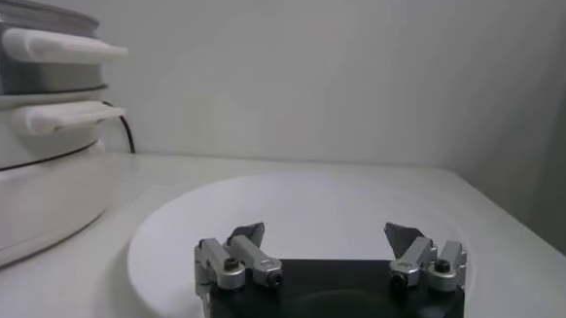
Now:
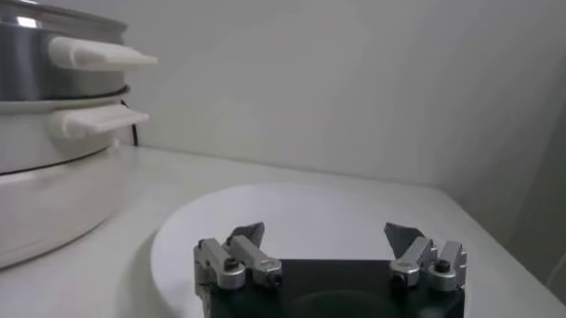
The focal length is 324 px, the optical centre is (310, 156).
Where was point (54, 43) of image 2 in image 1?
[8, 34]
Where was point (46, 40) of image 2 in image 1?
[2, 32]
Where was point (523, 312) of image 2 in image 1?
[540, 282]
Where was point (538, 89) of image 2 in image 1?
[541, 52]
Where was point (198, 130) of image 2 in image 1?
[193, 130]
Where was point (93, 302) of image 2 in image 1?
[71, 302]
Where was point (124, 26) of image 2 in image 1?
[96, 21]
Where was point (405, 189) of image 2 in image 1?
[409, 170]
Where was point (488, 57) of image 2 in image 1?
[484, 24]
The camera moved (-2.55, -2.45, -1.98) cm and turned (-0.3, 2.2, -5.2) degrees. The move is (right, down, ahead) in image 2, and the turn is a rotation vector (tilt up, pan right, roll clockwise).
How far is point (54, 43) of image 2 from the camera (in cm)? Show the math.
Match in image 1: (8, 34)
Lens distortion: small
Without the rotation = (8, 34) rotated by (0.3, -2.2, 5.2) degrees = (-4, -1)
Disparity in x = -4 - 54 = -58 px
Pixels from centre = -4 - 310 = -314 px
Depth = (focal length × move right - pixels from centre × move ahead) / disparity = (324 × (-2.55) - (-314) × (-1.98)) / (-58) = (-826.2 - 621.72) / (-58) = -1447.92 / (-58) = 25.0 cm
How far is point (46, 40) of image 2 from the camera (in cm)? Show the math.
Match in image 1: (2, 32)
Lens distortion: small
Without the rotation = (2, 32) rotated by (0.3, -2.2, 5.2) degrees = (-10, -4)
Disparity in x = -10 - 46 = -56 px
Pixels from centre = -10 - 310 = -320 px
Depth = (focal length × move right - pixels from centre × move ahead) / disparity = (324 × (-2.55) - (-320) × (-1.98)) / (-56) = (-826.2 - 633.6) / (-56) = -1459.8 / (-56) = 26.1 cm
